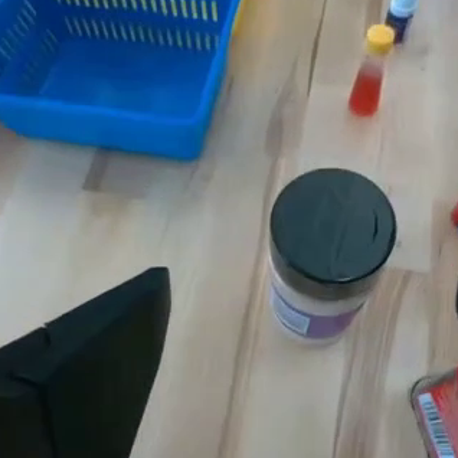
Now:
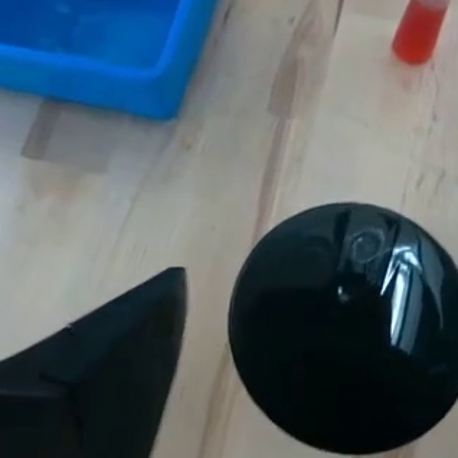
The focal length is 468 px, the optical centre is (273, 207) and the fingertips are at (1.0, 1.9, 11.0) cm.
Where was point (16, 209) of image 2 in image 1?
[80, 227]
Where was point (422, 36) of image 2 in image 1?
[369, 96]
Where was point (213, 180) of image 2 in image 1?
[226, 202]
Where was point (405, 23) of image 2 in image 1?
[356, 88]
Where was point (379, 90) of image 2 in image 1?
[342, 134]
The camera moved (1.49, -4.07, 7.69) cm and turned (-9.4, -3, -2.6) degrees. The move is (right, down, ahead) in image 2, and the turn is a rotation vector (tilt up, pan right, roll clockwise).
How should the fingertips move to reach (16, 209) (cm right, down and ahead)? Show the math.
Same point in image 1: (80, 227)
Lens distortion: small
Corrected for the turn = (80, 227) rotated by (9.4, 3, 2.6) degrees = (108, 142)
Disparity in x = 108 − 16 = 92 px
Pixels from centre = 108 − 273 = -165 px
Depth = (focal length × move right − pixels from centre × move ahead) / disparity = (468 × 1.49 − (-165) × 7.69) / 92 = (697.32 − (-1268.85)) / 92 = 1966.17 / 92 = 21.4 cm
Right of the camera = (x − centre x) × depth / focal length = (16 − 273) × 21.4 / 468 = -11.8 cm
Down from the camera = (y − centre y) × depth / focal length = (209 − 207) × 21.4 / 468 = 0.1 cm
From the fingertips = (right, down, depth) − fingertips = (-11.8, 0.1, 21.4) − (1.0, 1.9, 11.0) = (-12.8, -1.8, 10.4) cm
Between the fingers? no
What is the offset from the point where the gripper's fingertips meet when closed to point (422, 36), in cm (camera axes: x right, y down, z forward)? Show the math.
Same point in image 1: (369, 96)
Lens distortion: small, but the parallax is too slight for a reliable depth
Depth by eye ≈ 20.9 cm
Right of the camera = (x − centre x) × depth / focal length = (422 − 273) × 20.9 / 468 = 6.7 cm
Down from the camera = (y − centre y) × depth / focal length = (36 − 207) × 20.9 / 468 = -7.6 cm
From the fingertips = (right, down, depth) − fingertips = (6.7, -7.6, 20.9) − (1.0, 1.9, 11.0) = (5.7, -9.5, 9.9) cm
Between the fingers? no
